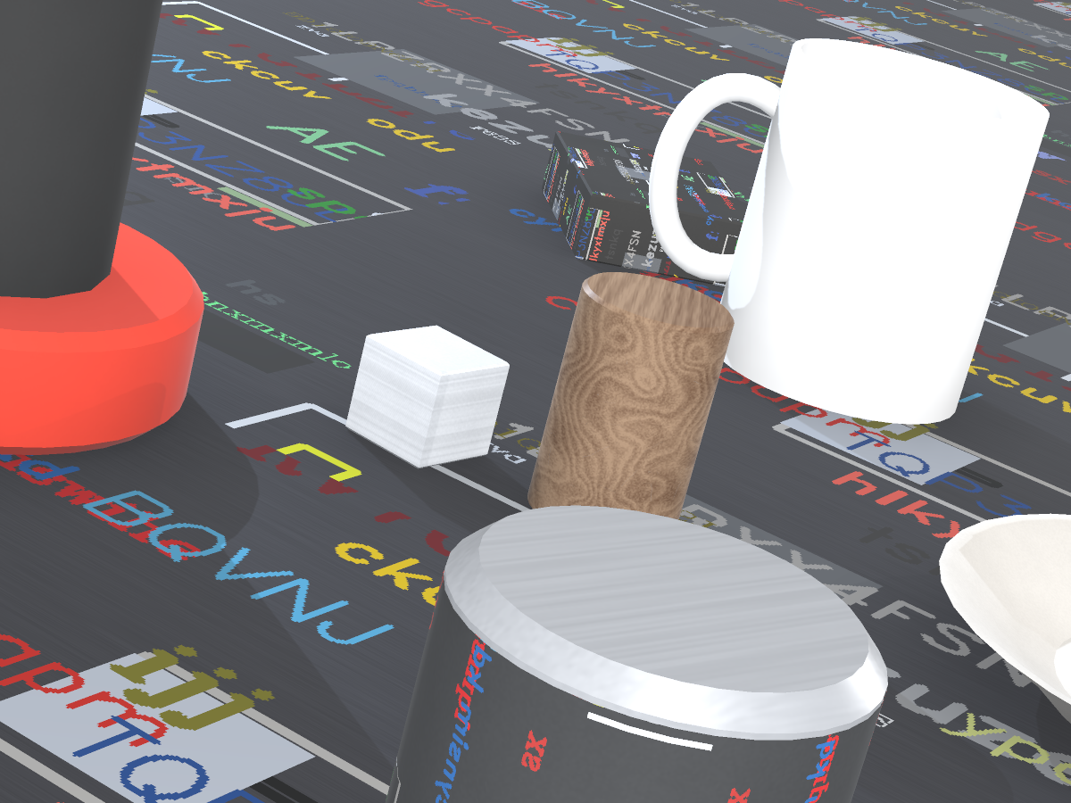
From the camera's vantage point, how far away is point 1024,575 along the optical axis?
71.3cm

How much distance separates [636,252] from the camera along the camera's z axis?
95.8 centimetres

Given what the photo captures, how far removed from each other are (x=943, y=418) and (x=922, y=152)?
104 mm

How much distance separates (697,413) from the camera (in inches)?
27.14

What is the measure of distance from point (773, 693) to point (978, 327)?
552 mm

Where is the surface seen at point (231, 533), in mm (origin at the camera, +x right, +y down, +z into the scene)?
(-78, 34, 643)

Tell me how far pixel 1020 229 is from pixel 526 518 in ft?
2.780

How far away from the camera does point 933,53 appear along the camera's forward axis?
62.38 inches

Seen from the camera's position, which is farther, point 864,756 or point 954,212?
point 954,212

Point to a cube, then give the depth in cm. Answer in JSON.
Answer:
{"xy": [427, 395], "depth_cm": 70.9}

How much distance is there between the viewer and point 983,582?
693 mm

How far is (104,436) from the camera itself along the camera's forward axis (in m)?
0.668

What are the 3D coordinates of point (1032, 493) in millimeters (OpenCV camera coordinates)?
(164, 31, 826)

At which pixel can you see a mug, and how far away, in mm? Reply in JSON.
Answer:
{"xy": [862, 224], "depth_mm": 835}

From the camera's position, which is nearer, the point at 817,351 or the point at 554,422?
the point at 554,422

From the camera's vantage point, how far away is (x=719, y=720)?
332mm

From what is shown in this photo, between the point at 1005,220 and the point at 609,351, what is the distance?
228 mm

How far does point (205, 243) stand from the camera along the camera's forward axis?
0.864m

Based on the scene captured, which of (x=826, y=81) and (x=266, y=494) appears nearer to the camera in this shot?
(x=266, y=494)
